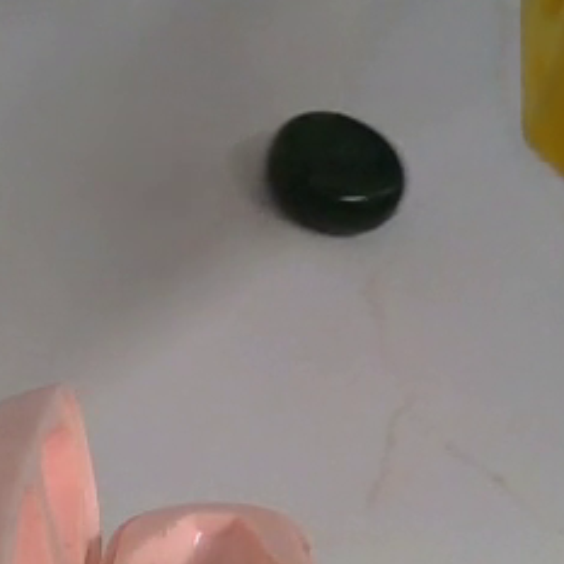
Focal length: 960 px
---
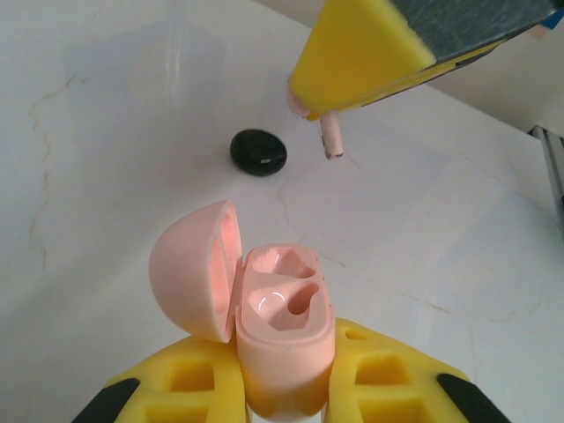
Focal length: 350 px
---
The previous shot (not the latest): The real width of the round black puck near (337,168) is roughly 5 cm.
